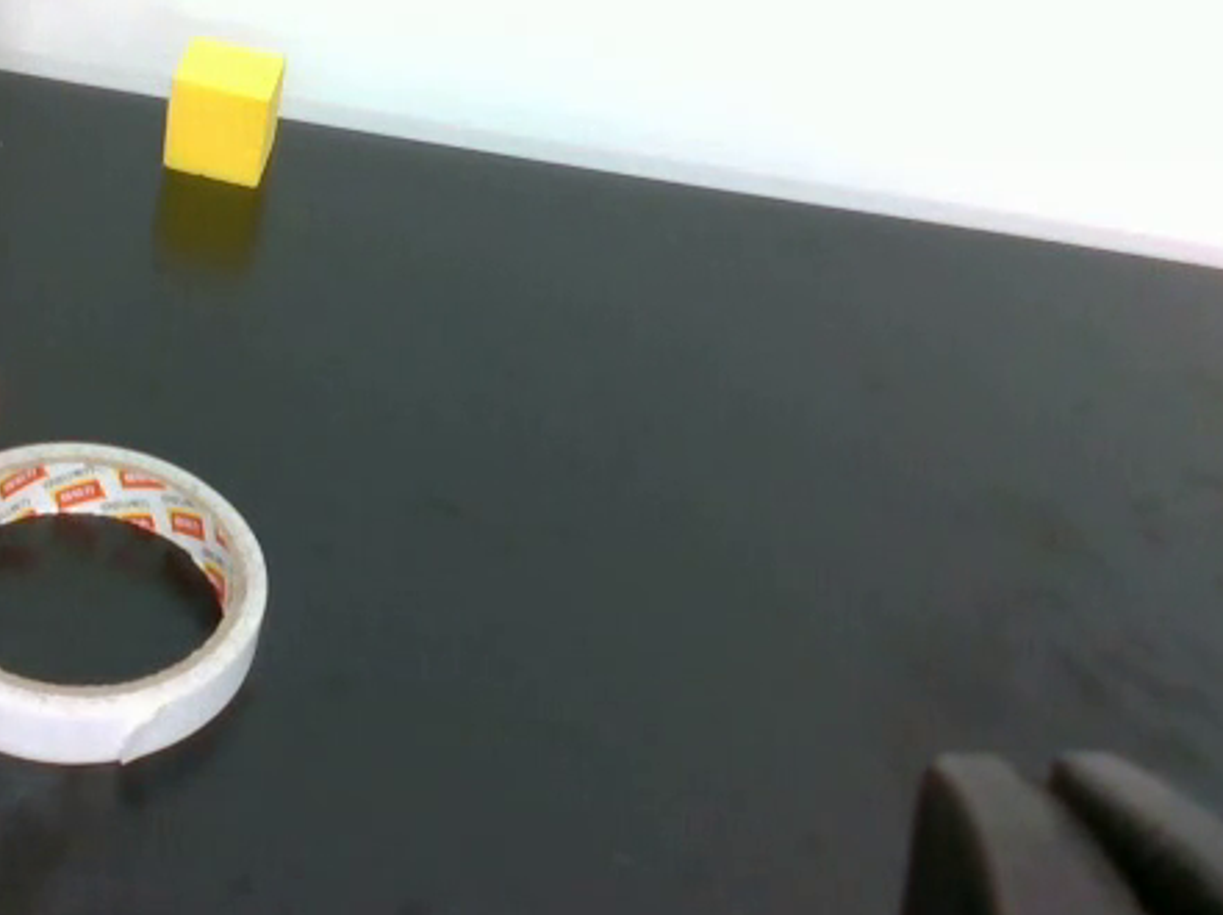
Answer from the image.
The real width of the yellow cube seen at (226, 84) is roughly 0.04 m.
As for the yellow cube seen at (226, 84) and the tape roll seen at (42, 722), the farther away is the yellow cube.
